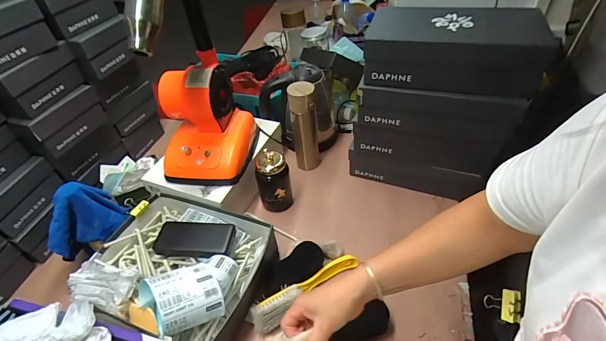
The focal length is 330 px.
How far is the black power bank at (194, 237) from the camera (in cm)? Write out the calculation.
Edges: (156, 238), (232, 241)
Real span parallel to the image plane: about 15.6 cm
Span in the image = sqrt((232 - 156)^2 + (241 - 238)^2) = 76 px
Depth = focal length * real span / span in the image = 330 * 15.6 / 76 = 67.7 cm
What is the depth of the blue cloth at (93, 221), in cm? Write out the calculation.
Edges: (101, 189), (55, 253)
Real span parallel to the image plane: about 16.0 cm
Span in the image = sqrt((101 - 55)^2 + (253 - 189)^2) = 79 px
Depth = focal length * real span / span in the image = 330 * 16.0 / 79 = 66.8 cm
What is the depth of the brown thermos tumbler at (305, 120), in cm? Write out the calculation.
Edges: (300, 81), (307, 170)
Real span parallel to the image plane: about 23.0 cm
Span in the image = sqrt((307 - 300)^2 + (170 - 81)^2) = 89 px
Depth = focal length * real span / span in the image = 330 * 23.0 / 89 = 85.3 cm
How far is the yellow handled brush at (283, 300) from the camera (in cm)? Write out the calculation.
Edges: (253, 324), (359, 263)
Real span parallel to the image plane: about 23.4 cm
Span in the image = sqrt((359 - 253)^2 + (324 - 263)^2) = 122 px
Depth = focal length * real span / span in the image = 330 * 23.4 / 122 = 63.3 cm
